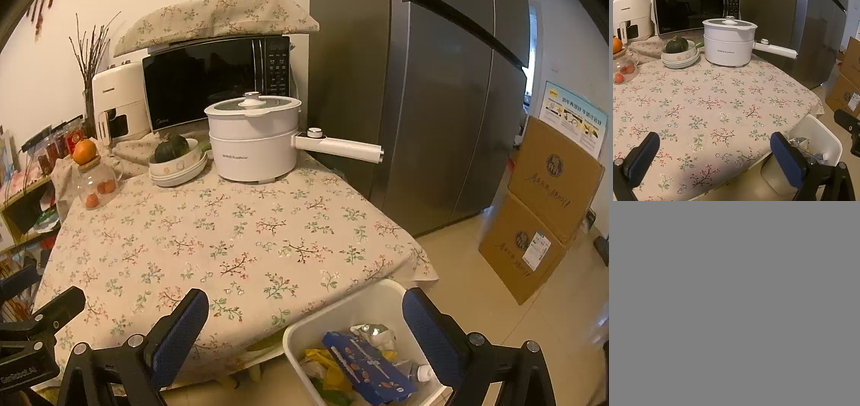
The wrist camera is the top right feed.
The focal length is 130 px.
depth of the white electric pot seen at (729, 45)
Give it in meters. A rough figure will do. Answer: About 0.47 m.
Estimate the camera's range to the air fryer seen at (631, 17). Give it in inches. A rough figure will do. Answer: About 16 in.
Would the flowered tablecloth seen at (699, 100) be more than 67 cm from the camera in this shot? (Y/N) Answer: N.
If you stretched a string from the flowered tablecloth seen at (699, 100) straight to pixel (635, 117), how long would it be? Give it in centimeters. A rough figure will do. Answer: About 20 cm.
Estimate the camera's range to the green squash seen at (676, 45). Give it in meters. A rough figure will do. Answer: About 0.45 m.
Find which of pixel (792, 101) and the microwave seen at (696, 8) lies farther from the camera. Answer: The microwave seen at (696, 8).
